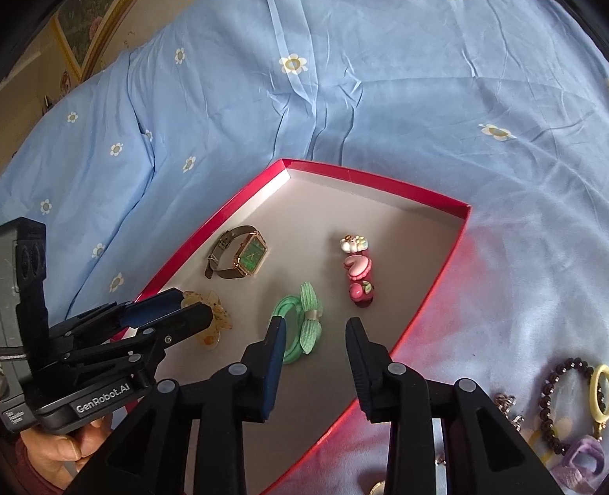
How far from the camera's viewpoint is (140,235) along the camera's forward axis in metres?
0.415

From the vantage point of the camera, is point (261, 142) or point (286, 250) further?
point (261, 142)

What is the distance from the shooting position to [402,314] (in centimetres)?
13.6

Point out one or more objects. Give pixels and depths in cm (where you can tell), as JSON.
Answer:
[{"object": "hair tie", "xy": [303, 325]}, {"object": "yellow oval ring", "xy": [604, 392]}, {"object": "dark bead bracelet", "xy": [545, 403]}, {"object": "box", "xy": [386, 184], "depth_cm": 18.8}]

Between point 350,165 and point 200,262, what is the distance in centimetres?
19.2

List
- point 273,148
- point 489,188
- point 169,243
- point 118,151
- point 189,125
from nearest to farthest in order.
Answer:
point 489,188
point 169,243
point 273,148
point 189,125
point 118,151

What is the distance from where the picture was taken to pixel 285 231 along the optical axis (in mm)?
225

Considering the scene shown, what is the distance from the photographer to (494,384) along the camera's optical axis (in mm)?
85

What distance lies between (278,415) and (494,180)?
0.777 ft

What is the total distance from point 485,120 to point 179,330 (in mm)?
380

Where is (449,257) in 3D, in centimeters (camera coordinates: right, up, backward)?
(8.4, -0.5, -12.2)

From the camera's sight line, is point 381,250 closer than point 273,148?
Yes

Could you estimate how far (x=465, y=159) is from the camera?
0.182m

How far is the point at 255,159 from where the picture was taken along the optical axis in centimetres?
38.6

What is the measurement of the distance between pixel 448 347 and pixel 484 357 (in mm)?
24

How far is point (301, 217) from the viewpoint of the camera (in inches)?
9.07

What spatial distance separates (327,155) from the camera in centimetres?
28.9

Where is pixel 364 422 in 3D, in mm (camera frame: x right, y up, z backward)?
(32, -94, -102)
